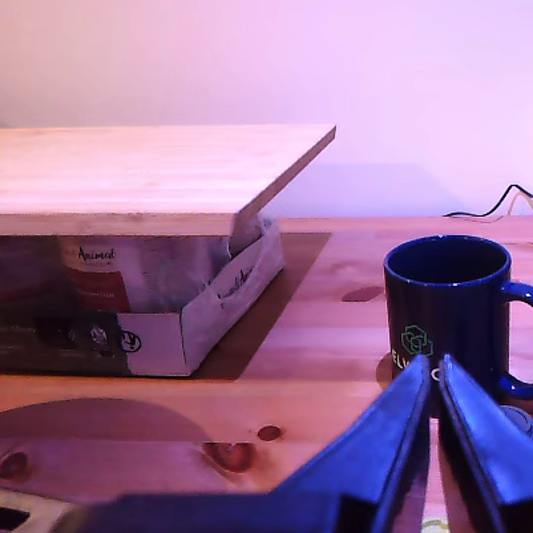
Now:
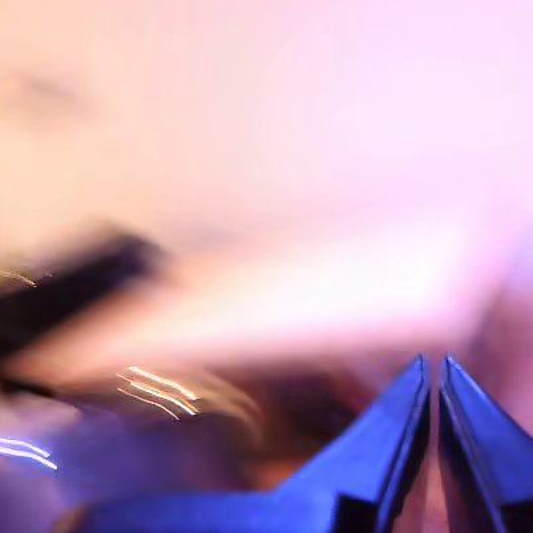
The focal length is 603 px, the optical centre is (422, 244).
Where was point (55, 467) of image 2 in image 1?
out of view
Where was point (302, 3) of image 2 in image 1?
out of view
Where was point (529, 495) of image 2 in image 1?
on the gripper
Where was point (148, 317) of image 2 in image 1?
out of view
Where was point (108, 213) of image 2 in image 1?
out of view
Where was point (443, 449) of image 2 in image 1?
on the gripper
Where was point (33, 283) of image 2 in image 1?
out of view
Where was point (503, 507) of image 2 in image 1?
on the gripper
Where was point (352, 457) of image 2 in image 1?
on the gripper
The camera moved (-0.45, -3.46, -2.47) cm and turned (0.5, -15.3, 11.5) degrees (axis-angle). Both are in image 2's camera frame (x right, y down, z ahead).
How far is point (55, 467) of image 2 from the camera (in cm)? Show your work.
Match in image 1: out of view, so can't triangulate
Depth ≈ 48.3 cm
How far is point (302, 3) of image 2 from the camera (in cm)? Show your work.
Match in image 1: out of view, so can't triangulate
Depth ≈ 71.8 cm
